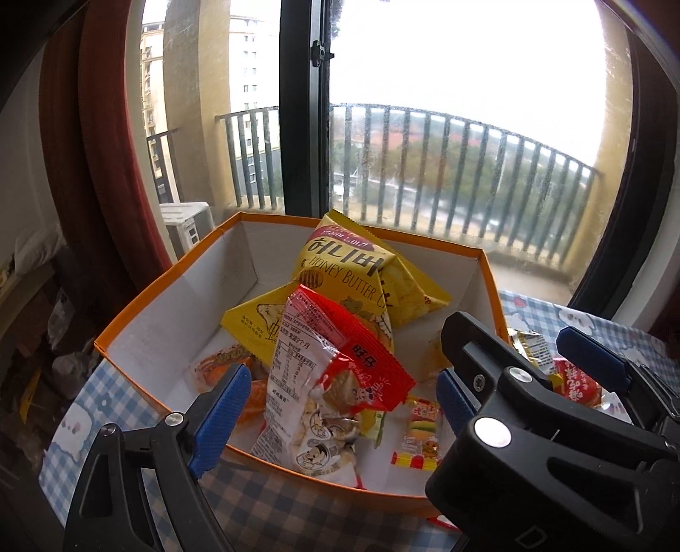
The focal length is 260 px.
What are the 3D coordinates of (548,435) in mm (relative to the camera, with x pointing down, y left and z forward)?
(30, -44, 37)

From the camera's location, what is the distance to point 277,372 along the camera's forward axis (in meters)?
0.174

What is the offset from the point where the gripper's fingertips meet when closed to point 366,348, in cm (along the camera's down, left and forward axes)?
(0.1, -1.6, 4.6)

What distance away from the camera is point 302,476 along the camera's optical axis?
0.093 m

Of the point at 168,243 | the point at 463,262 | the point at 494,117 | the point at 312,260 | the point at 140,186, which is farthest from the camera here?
the point at 168,243

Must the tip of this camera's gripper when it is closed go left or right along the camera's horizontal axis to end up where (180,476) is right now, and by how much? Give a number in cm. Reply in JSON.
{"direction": "left", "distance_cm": 4.2}

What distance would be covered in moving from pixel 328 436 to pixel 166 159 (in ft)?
8.724

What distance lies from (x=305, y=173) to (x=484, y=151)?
15.04 inches

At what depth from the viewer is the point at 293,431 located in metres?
0.147

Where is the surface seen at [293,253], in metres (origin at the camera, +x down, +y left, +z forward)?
(-0.053, 0.062, 0.320)

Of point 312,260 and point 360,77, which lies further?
point 360,77

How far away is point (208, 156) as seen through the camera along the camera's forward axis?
183.2 cm

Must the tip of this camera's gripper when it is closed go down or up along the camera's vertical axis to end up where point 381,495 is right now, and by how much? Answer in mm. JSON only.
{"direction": "down", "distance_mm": 52}

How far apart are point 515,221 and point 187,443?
66.3 centimetres

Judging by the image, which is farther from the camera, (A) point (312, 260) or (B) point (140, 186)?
(B) point (140, 186)

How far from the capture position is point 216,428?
0.246ft

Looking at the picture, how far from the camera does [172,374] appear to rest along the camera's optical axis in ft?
0.738

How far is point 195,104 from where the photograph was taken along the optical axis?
148.1 centimetres

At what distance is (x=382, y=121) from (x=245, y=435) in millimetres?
577

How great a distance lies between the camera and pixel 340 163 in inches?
21.30

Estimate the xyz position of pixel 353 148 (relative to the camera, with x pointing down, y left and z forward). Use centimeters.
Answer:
(-32.5, -2.2, 51.0)

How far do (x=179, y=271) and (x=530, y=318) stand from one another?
1.540ft

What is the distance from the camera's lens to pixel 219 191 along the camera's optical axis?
2.116 m

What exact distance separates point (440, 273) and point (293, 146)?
1.307ft

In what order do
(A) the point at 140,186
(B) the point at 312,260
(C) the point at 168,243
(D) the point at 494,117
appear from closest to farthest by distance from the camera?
(B) the point at 312,260 → (D) the point at 494,117 → (A) the point at 140,186 → (C) the point at 168,243

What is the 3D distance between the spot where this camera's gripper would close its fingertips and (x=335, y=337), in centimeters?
4.7

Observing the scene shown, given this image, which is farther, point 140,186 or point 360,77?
point 140,186
